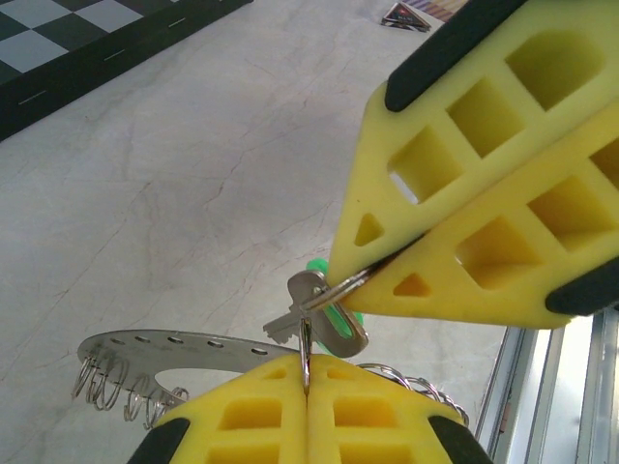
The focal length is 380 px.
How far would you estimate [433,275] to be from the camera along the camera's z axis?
0.216 ft

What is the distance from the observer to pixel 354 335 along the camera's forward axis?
9.1cm

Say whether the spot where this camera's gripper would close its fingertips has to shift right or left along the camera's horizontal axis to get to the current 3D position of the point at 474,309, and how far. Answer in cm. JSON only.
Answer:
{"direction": "right", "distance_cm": 2.8}

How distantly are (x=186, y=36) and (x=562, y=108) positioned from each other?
423mm

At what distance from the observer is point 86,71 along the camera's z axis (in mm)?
312

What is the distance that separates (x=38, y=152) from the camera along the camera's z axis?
0.283 m

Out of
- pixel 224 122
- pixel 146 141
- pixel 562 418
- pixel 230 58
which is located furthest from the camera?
pixel 230 58

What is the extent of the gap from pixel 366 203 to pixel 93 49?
0.335m

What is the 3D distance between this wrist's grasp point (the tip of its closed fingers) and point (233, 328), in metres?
0.154

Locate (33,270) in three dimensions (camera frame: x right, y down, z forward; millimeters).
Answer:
(-169, 23, 234)

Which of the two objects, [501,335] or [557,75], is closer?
[557,75]

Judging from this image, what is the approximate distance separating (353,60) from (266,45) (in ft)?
0.329

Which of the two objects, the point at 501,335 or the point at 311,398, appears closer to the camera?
the point at 311,398

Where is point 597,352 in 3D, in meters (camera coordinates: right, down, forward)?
(0.217, 0.088, 0.278)

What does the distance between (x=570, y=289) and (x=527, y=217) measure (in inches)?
0.51

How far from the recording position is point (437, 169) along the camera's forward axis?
6.8 cm

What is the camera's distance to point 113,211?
0.878 feet

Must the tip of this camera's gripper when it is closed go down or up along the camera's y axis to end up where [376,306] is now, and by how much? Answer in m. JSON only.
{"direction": "up", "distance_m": 0.022}

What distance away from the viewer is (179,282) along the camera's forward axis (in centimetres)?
24.8

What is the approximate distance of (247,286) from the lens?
256 mm

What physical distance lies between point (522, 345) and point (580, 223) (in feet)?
0.829

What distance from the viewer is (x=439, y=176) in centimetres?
6.8

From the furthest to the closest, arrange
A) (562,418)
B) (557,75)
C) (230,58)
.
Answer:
1. (230,58)
2. (562,418)
3. (557,75)

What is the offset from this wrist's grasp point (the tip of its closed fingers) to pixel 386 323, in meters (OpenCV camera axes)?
(0.055, 0.026, 0.167)

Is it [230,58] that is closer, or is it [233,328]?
[233,328]

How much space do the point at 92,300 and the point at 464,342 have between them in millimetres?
246

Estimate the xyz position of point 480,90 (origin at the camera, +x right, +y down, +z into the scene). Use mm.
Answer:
(28, -23, 61)
